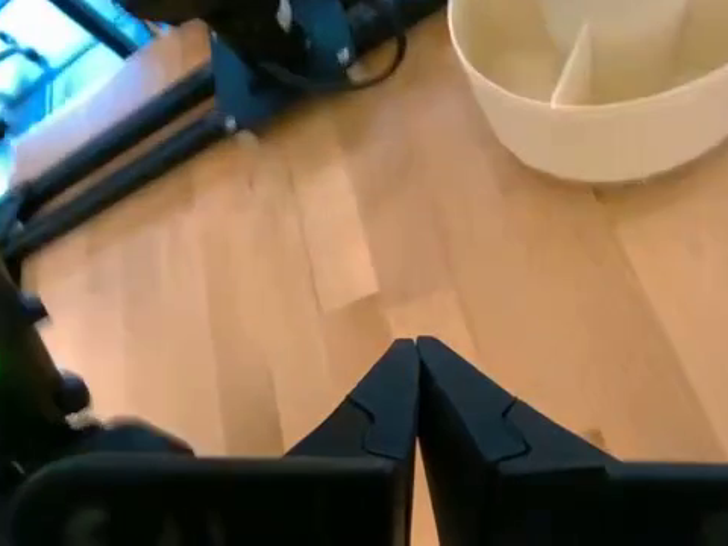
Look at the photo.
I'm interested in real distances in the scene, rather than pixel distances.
Between point <214, 147> and point <634, 296>, the distance is 355 mm.
Between point <357, 216> and point <545, 193>, the distance is 127 mm.
Between point <260, 369> and point <40, 257>, the distance is 327 mm.
Comparing how far point <357, 216> and point <214, 147> are from the camera, the nearer is point <357, 216>.
Looking at point <545, 193> and point <40, 257>, the camera sits closer to point <545, 193>.
The picture puts point <31, 76> at a depth of 2646 mm.
Comparing point <634, 296> and point <260, 369>, the smaller distance from the camera belongs to point <634, 296>.
